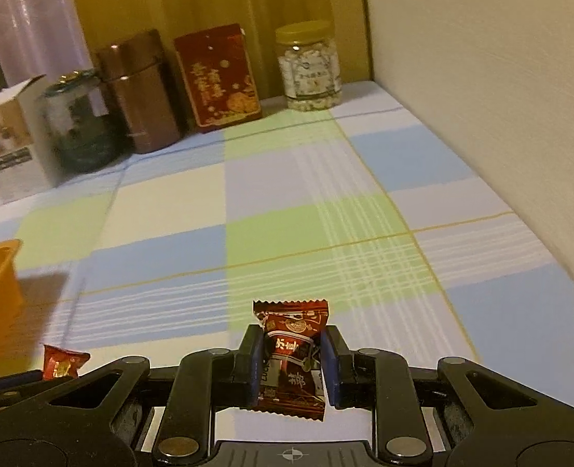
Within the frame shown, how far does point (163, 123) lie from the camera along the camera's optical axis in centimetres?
60.1

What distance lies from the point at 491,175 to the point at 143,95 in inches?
20.24

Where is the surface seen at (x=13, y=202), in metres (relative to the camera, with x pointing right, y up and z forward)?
(-0.504, 0.060, 0.587)

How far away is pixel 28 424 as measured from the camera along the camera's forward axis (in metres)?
0.053

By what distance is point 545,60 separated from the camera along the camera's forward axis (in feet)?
0.811

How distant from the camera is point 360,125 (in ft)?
1.806

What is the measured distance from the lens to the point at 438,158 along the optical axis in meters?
0.451

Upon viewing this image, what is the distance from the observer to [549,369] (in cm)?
21.8

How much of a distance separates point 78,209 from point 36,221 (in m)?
0.085

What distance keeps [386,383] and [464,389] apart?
0.056 ft

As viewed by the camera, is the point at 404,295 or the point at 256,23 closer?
the point at 404,295

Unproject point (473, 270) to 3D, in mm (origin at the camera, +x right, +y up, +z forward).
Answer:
(160, -32, 306)

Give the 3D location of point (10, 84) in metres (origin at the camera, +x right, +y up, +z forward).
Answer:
(-1.188, 0.646, 1.268)

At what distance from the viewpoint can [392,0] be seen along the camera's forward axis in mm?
510

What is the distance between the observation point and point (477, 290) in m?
0.289

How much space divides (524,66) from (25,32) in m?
1.703

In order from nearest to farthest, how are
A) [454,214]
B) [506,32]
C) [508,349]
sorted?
[508,349]
[506,32]
[454,214]

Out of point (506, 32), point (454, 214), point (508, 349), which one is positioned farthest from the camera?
point (454, 214)

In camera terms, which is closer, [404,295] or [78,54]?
[404,295]

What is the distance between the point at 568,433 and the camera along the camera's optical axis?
1.95 inches

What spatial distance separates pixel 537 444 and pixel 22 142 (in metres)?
0.709

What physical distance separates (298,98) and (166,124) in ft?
0.727

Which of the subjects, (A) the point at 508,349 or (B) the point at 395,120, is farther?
(B) the point at 395,120
